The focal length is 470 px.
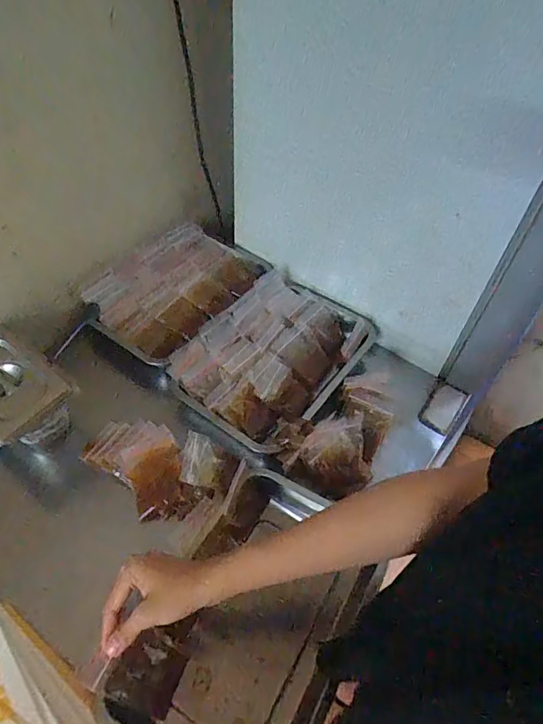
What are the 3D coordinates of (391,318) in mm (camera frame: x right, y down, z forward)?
(197, -71, 766)

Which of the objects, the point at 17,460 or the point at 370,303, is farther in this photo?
the point at 370,303

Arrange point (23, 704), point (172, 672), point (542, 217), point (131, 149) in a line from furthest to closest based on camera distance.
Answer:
point (131, 149), point (542, 217), point (172, 672), point (23, 704)

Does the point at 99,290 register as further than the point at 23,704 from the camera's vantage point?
Yes

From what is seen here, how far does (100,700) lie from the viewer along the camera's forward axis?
1.477ft

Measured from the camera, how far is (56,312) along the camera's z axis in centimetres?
73.5

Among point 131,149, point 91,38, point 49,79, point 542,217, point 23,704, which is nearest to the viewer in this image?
point 23,704

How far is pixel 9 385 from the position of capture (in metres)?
0.615

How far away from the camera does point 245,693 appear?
502mm

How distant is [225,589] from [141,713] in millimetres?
156

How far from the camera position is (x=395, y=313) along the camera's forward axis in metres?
0.756

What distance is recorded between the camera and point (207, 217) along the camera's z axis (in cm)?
91.9

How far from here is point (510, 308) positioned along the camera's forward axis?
687mm

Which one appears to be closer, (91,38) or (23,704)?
(23,704)

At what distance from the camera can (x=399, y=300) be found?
2.408 feet

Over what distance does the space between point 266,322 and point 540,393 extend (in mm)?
884

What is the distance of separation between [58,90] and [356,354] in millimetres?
632

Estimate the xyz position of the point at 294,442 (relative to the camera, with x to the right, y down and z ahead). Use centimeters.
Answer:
(3.1, 10.9, 63.0)

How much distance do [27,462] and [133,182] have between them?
0.533 metres

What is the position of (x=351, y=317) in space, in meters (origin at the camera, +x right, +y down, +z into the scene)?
(0.137, -0.076, 0.797)

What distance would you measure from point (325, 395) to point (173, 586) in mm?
340

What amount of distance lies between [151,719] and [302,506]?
0.897 feet

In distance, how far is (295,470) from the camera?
24.39 inches
